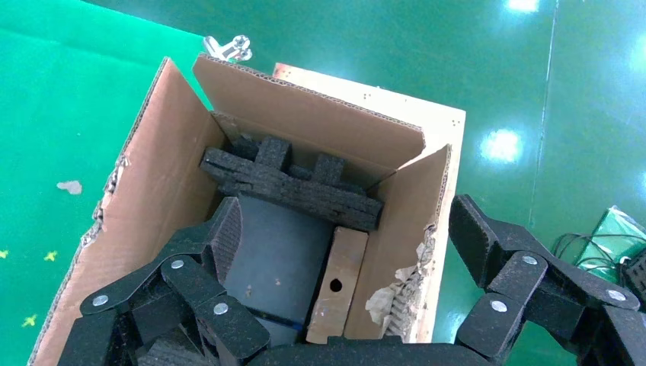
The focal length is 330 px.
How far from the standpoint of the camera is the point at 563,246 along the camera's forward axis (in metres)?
0.522

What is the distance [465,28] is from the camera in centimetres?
54.7

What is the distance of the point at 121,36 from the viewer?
0.495m

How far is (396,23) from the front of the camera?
53.4 centimetres

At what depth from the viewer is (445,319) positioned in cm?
49.8

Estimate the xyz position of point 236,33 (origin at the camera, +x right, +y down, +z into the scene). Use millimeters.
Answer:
(-136, -236, 508)

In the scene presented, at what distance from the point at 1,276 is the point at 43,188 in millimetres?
128

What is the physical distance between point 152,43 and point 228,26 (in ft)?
0.378

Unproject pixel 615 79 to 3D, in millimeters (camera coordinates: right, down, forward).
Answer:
(497, -183, 562)

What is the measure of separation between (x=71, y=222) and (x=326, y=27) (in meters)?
0.471

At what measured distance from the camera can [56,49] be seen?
0.485 m

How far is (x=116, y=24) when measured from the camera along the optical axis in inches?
19.55

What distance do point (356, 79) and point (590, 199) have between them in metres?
0.426

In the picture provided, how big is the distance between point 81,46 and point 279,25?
29.5cm

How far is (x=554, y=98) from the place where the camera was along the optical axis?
1.797ft

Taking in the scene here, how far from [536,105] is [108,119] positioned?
66.7cm

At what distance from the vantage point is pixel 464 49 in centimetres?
54.2

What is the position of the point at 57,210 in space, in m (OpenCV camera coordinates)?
(-0.375, 0.034, 0.461)
